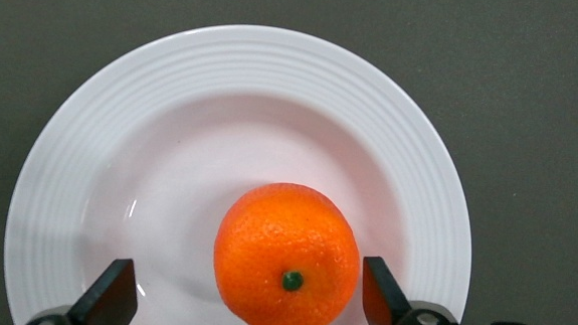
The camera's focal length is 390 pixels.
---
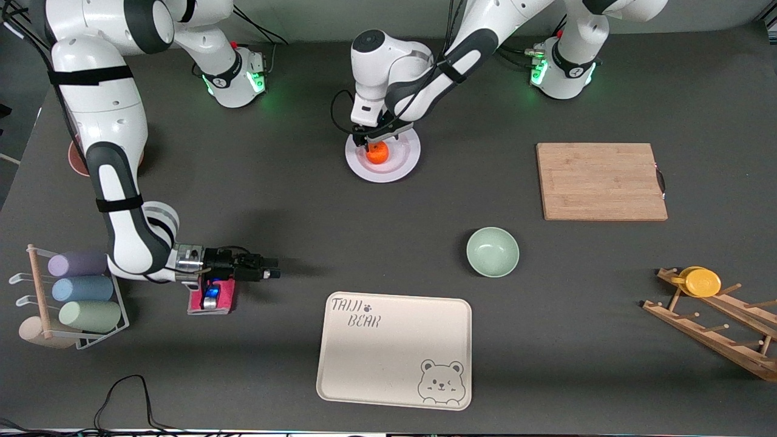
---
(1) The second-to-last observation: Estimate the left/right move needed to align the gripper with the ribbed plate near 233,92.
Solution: Left by 1.0 centimetres
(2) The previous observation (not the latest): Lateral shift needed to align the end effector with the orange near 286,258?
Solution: Right by 1.5 centimetres
